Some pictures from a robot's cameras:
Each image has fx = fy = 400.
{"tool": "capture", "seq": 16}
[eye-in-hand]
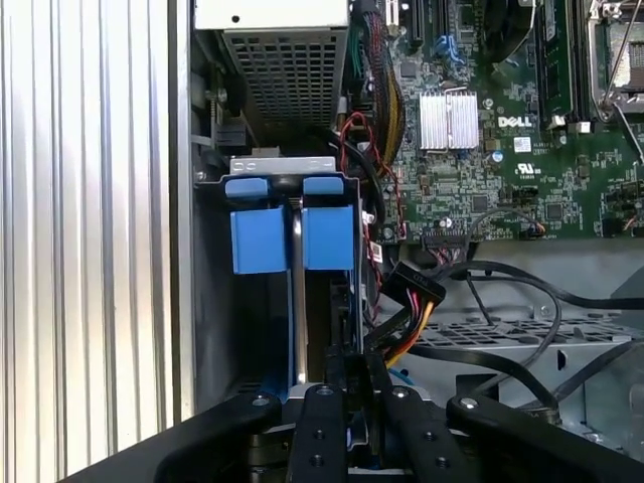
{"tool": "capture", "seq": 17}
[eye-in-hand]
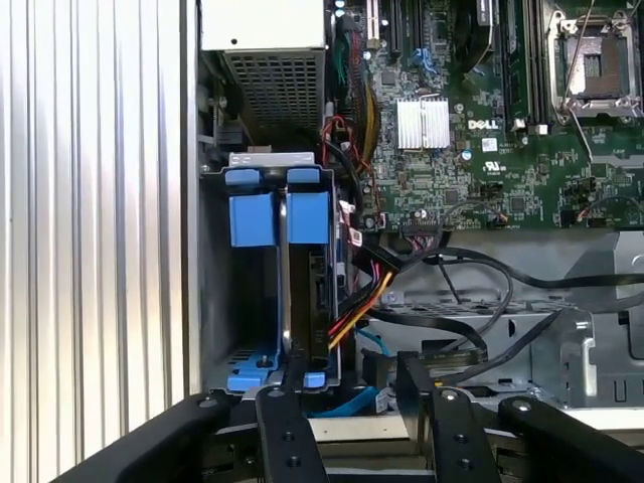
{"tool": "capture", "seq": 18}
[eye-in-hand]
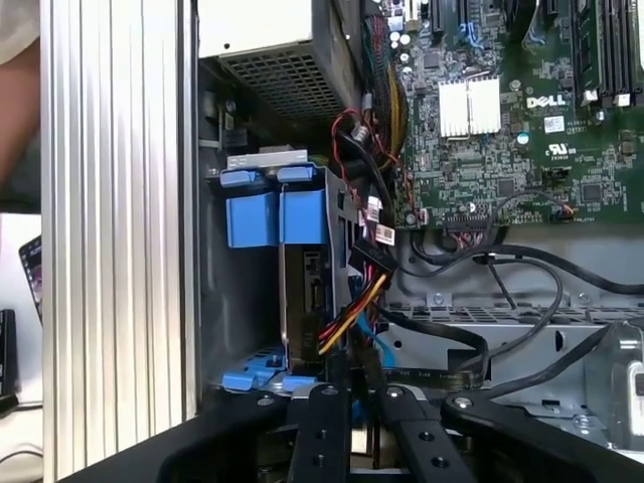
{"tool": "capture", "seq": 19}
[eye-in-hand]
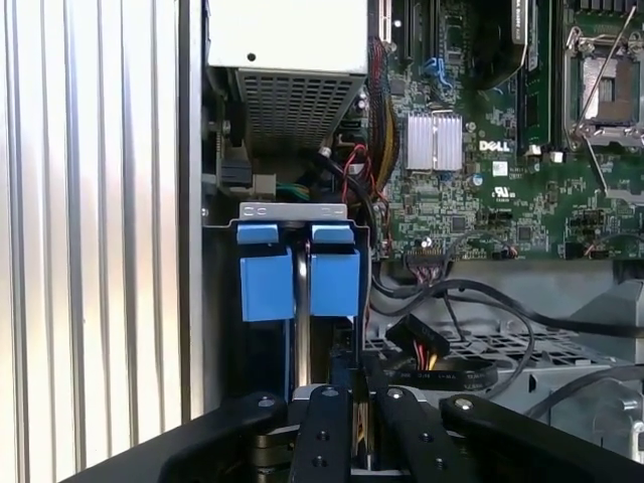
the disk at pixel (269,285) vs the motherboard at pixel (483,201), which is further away The motherboard
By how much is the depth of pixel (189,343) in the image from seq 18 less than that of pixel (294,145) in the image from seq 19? 0.079 m
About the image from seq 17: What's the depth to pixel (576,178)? 0.353 m
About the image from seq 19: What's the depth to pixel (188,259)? 0.148 m
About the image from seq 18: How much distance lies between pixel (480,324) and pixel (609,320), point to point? 0.076 m
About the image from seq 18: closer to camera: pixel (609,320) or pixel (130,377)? Pixel (609,320)
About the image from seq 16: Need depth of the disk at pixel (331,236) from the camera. 0.167 m
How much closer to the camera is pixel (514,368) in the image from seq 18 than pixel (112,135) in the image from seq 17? 0.138 m
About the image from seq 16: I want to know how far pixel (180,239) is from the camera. 0.154 m
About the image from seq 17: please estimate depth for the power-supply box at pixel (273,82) 0.236 m
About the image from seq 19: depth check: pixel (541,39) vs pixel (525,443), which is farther Pixel (541,39)
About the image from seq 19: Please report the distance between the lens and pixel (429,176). 0.316 m
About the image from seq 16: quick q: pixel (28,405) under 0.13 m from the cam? No
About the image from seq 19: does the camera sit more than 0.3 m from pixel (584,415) No
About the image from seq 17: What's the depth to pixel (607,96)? 0.352 m
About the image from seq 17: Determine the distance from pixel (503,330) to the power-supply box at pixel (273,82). 0.216 m
